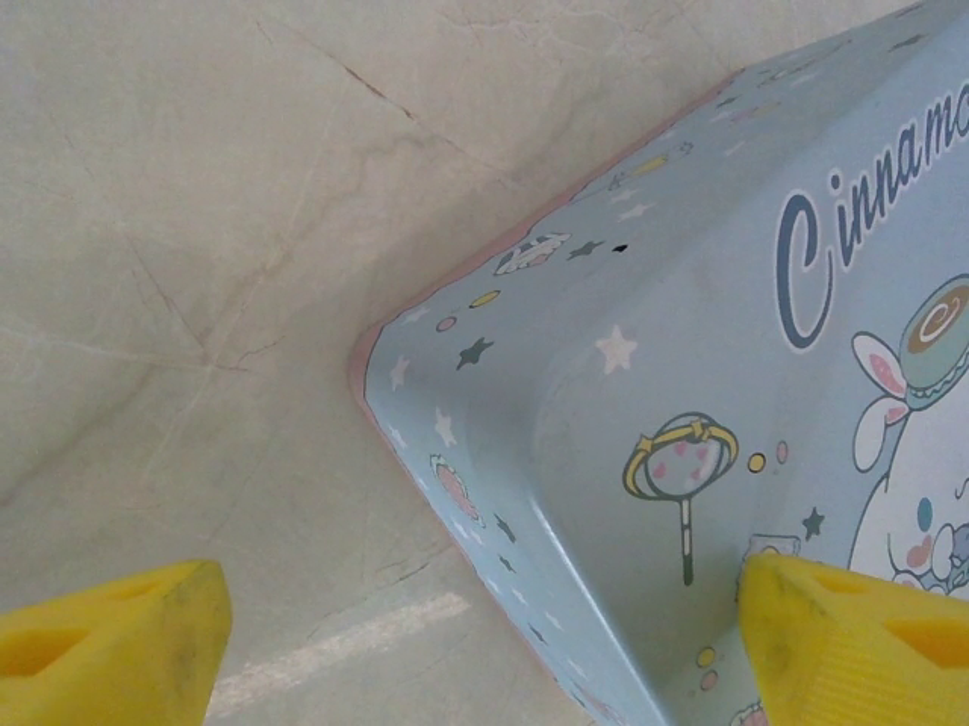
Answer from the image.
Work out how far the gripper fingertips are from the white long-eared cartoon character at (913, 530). ~8.9 cm
